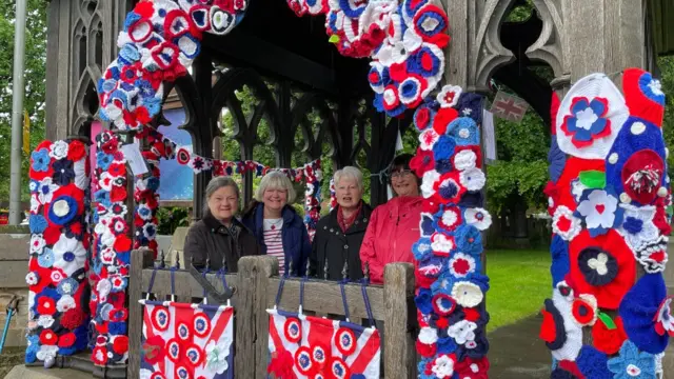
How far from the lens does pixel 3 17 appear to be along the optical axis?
1666cm

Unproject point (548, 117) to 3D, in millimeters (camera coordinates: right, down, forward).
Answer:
(2309, -789, 6324)

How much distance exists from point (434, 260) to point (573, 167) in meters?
0.81

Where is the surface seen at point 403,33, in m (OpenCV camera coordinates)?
(0.37, -0.86, 3.19)

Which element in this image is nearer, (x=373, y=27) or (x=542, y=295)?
(x=373, y=27)

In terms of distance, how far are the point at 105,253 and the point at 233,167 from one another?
2.41m

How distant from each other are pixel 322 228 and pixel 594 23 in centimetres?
221

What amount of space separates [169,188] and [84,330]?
152 inches

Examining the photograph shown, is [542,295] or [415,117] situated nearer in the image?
[415,117]

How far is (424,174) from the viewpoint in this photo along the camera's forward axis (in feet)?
10.1

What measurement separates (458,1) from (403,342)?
6.03ft

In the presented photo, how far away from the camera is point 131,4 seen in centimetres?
473

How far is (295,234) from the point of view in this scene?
4.27 metres

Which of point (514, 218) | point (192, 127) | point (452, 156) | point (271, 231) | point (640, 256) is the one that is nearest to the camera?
point (640, 256)

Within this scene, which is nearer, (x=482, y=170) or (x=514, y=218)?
(x=482, y=170)

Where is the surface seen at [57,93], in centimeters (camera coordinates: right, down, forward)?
(-249, -86, 515)

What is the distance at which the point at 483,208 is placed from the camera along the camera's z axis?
3.03m

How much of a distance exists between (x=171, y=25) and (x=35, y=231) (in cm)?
212

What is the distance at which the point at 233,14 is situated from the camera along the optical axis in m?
4.15

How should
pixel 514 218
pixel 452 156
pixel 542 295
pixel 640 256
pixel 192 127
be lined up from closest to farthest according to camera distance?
pixel 640 256 → pixel 452 156 → pixel 192 127 → pixel 542 295 → pixel 514 218

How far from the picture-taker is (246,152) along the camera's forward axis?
7285mm

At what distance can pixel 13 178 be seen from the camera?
8312mm

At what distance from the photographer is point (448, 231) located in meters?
2.98
